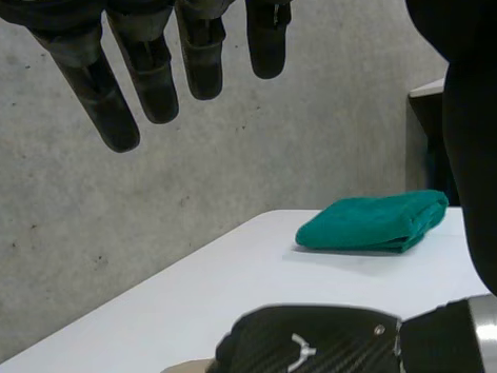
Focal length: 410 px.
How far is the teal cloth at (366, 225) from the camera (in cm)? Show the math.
Actual size ≈ 23.7 cm
Edges: (297, 233), (442, 218)
Size in the image = √((442 − 297)² + (233 − 218)²) = 146 px
Depth = focal length × actual size ÷ size in the image = 410 × 23.7 ÷ 146 = 66.6 cm
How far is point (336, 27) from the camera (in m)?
1.240
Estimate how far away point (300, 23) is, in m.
1.106
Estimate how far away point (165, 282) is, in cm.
74.6
